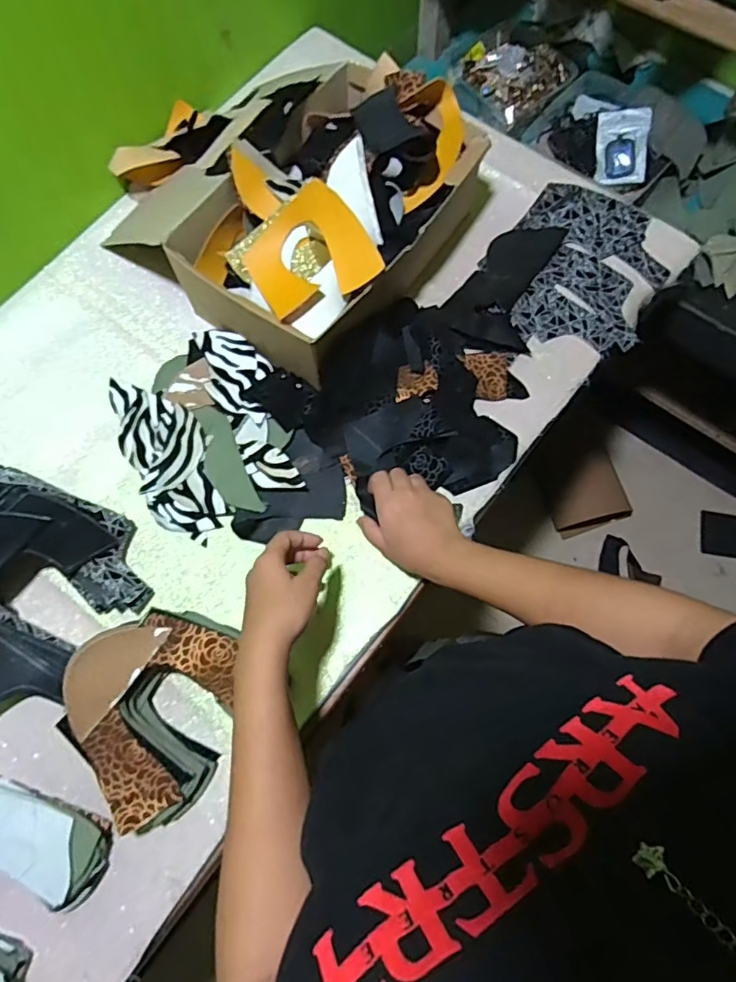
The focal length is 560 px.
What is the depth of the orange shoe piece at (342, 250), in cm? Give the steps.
Endpoints: (256, 287), (358, 219)
Real size ≈ 12.4 cm
Apparent size = √((358 - 256)² + (287 - 219)²) = 123 px
Depth = focal length × real size / apparent size = 560 × 12.4 / 123 = 56.5 cm
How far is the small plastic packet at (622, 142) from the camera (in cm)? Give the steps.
Endpoints: (625, 108), (619, 185)
Real size ≈ 11.1 cm
Apparent size = √((625 - 619)² + (185 - 108)²) = 77 px
Depth = focal length × real size / apparent size = 560 × 11.1 / 77 = 80.7 cm
